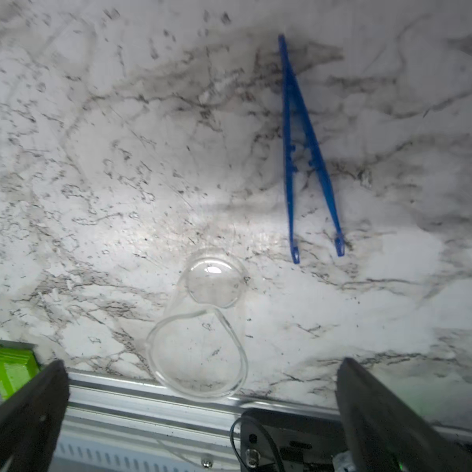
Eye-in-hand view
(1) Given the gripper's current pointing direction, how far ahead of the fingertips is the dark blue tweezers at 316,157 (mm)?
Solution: 67 millimeters.
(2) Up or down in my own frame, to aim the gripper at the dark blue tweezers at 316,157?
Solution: Up.
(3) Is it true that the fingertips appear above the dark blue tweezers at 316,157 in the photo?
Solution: No.
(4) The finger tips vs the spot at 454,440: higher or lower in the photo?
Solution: Higher.
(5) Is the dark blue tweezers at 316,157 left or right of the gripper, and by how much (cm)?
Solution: Right 6.0 centimeters.
